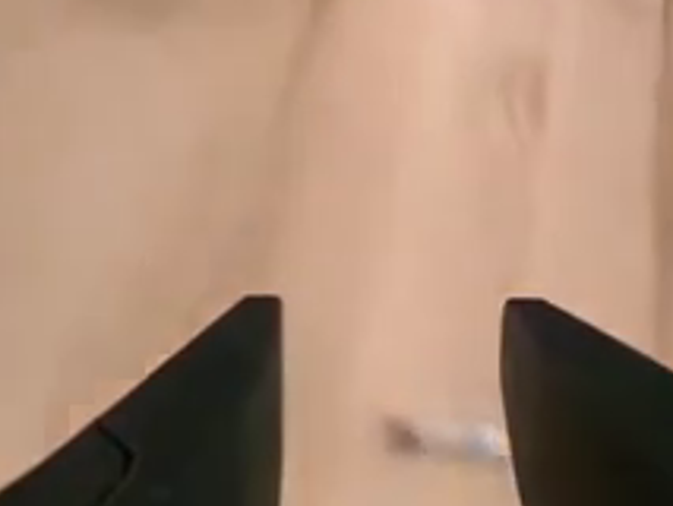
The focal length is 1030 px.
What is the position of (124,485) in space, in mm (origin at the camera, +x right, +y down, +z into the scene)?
(-14, 15, 68)

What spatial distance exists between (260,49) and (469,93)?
77mm

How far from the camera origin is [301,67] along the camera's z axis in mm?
357

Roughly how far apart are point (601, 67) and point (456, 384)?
0.16 m

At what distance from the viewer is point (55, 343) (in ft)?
0.92

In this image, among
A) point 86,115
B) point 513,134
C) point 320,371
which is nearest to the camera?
point 320,371

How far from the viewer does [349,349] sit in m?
0.30

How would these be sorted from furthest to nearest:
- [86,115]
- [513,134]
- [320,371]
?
[513,134], [86,115], [320,371]

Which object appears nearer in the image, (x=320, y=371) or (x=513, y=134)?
(x=320, y=371)

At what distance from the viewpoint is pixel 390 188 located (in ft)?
1.10

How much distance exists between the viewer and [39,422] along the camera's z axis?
266 millimetres

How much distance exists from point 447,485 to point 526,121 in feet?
0.47

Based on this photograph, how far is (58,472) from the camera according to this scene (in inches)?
2.73

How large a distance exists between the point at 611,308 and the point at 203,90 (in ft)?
0.49

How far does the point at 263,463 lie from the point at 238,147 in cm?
24.8

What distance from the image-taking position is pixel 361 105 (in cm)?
35.4

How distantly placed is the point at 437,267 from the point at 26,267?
0.12 m

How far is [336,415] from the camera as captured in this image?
28.6 centimetres

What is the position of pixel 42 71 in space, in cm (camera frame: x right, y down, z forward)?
(-9.7, -6.0, 33.1)

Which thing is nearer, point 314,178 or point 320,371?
point 320,371

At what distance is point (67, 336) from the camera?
0.28m

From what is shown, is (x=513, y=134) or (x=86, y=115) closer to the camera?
(x=86, y=115)

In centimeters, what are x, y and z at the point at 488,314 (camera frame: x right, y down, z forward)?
(4.6, 1.8, 31.5)
